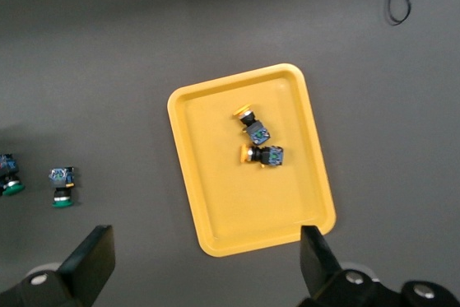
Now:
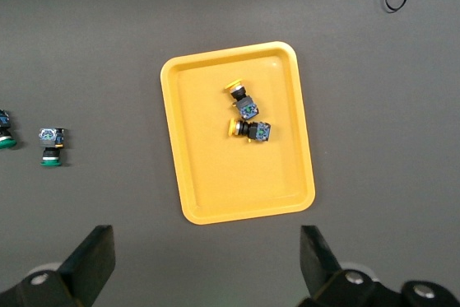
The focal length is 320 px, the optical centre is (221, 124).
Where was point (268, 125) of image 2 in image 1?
[281, 149]
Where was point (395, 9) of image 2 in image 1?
[399, 21]
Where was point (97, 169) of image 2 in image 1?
[109, 206]
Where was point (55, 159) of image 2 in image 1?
[66, 199]
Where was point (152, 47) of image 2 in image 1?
[157, 78]
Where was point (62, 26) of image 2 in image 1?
[66, 65]
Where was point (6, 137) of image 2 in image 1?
[15, 182]
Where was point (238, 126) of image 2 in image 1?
[250, 152]
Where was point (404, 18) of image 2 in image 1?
[409, 29]
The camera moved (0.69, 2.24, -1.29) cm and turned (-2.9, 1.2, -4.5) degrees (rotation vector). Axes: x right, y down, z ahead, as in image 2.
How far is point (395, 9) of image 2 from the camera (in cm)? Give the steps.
In image 1: (399, 21)
Lens distortion: small
With the camera's turn undone = (399, 21) rotated by (2.9, -1.2, 4.5) degrees = (401, 18)
Disparity in y = 18 − 9 = 9 px, too small to triangulate
Estimated depth ≈ 61.6 cm
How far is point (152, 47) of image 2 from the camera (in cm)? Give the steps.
In image 1: (157, 78)
Lens distortion: small
With the camera's turn undone = (157, 78) rotated by (2.9, -1.2, 4.5) degrees = (154, 56)
Disparity in y = 56 − 47 = 9 px, too small to triangulate
Estimated depth ≈ 64.5 cm
